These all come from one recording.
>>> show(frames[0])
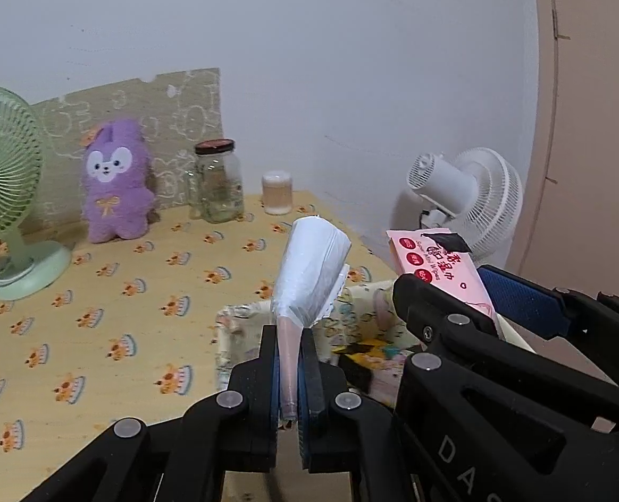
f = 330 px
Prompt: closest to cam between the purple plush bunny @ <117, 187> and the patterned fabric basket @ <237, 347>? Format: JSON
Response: {"estimate": "patterned fabric basket"}

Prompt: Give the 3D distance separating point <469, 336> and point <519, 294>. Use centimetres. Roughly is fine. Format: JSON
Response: {"estimate_cm": 6}

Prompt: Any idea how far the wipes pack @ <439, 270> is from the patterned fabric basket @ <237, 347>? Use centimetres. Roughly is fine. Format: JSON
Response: {"estimate_cm": 14}

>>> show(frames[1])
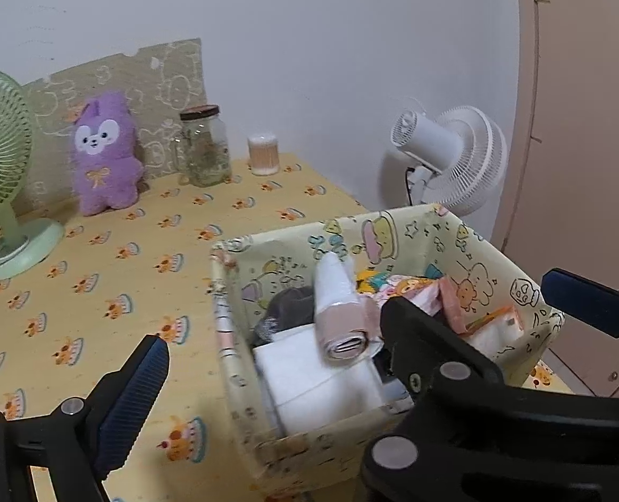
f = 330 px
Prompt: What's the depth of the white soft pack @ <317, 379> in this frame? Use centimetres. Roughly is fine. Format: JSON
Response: {"estimate_cm": 18}

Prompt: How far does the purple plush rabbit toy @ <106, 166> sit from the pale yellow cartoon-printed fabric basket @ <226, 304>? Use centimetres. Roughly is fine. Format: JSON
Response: {"estimate_cm": 46}

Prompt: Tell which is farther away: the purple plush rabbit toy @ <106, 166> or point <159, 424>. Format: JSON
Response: {"estimate": "purple plush rabbit toy @ <106, 166>"}

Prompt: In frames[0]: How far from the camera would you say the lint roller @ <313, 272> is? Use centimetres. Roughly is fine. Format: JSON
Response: {"estimate_cm": 13}

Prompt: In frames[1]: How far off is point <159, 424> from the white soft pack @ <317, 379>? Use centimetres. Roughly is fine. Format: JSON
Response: {"estimate_cm": 13}

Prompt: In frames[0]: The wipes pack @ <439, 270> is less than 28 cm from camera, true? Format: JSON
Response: {"estimate": true}

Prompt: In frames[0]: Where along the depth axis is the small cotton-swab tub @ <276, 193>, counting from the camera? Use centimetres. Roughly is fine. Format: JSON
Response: {"estimate_cm": 59}

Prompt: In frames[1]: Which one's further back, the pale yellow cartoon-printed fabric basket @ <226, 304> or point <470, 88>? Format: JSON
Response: {"estimate": "point <470, 88>"}

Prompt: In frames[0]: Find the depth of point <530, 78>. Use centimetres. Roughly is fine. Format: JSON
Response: {"estimate_cm": 84}

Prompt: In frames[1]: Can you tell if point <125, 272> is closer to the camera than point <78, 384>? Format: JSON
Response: {"estimate": false}

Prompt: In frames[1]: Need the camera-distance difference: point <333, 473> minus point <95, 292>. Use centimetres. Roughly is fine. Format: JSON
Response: {"estimate_cm": -19}

